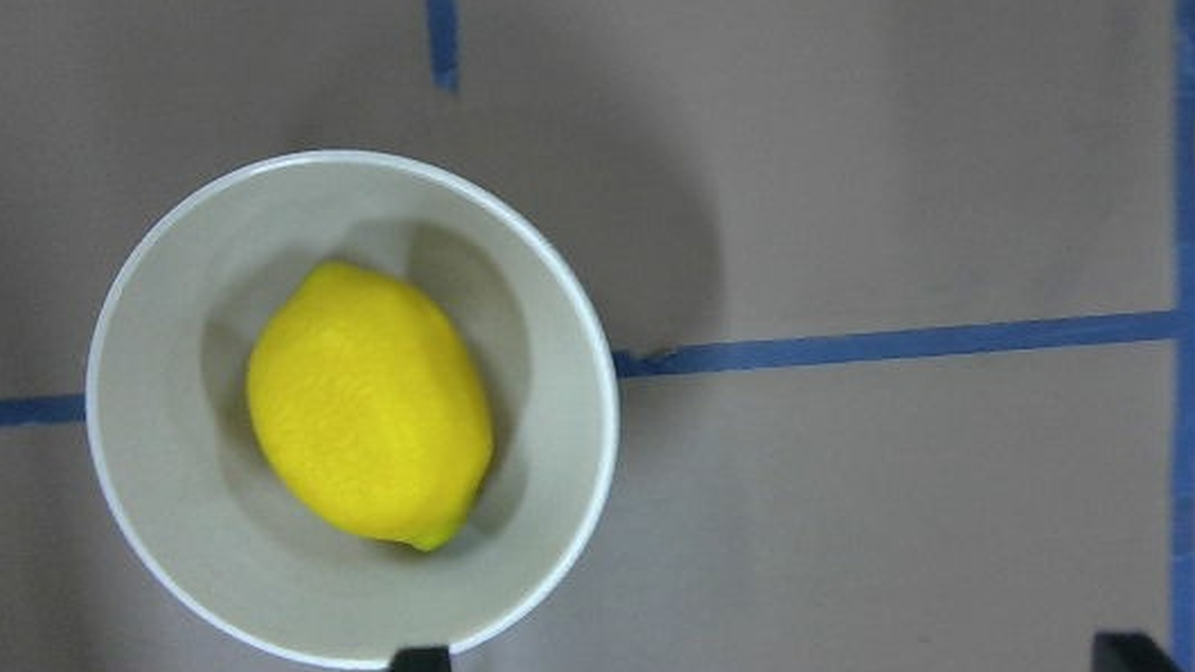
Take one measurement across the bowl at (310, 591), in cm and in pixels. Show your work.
Actual size ≈ 15.1 cm
Edge pixels: (86, 409), (616, 409)
Size in pixels = 616 - 86 = 530 px
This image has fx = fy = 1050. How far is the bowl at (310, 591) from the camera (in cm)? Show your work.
Depth = focal length × actual size / size in pixels = 1050 × 15.1 / 530 = 29.9 cm
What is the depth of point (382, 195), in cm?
32.5
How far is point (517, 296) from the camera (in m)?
0.351
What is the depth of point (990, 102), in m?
0.344
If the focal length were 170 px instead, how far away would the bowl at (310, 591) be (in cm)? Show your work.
Depth = focal length × actual size / size in pixels = 170 × 15.1 / 530 = 4.8 cm
